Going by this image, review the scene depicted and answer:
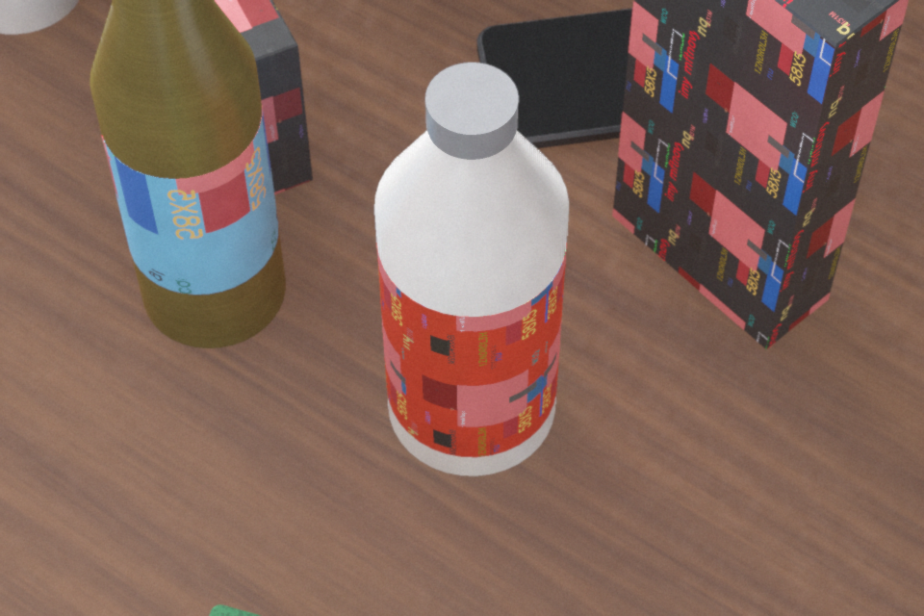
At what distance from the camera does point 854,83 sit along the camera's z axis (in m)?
0.696

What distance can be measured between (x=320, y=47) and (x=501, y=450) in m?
0.234

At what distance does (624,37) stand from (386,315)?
0.236 m

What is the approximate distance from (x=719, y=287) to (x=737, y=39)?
5.64 inches

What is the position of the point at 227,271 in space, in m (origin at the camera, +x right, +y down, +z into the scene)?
(-0.091, -0.014, 0.781)

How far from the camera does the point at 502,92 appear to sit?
0.649m

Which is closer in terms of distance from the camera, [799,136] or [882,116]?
[799,136]

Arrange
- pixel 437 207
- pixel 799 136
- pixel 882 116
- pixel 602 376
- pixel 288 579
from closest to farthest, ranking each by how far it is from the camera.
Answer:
pixel 437 207, pixel 799 136, pixel 288 579, pixel 602 376, pixel 882 116

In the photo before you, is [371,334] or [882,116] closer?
[371,334]

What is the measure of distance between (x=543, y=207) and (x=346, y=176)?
0.208 metres

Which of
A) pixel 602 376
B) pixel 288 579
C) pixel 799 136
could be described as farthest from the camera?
pixel 602 376

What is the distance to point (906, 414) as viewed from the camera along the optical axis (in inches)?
31.66

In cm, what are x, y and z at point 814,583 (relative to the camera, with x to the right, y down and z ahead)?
(13.4, 10.5, 76.3)

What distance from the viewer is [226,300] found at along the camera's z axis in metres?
0.796

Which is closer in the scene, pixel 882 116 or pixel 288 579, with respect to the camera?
pixel 288 579

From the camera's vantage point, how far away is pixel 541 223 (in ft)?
2.229

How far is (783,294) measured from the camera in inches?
31.10

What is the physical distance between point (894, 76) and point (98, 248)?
0.361 meters

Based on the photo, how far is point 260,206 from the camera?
768mm

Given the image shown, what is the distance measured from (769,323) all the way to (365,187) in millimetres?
186

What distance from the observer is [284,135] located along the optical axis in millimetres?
836

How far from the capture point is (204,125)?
707 millimetres

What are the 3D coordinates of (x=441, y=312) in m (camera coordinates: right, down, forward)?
(-0.007, 0.002, 0.695)
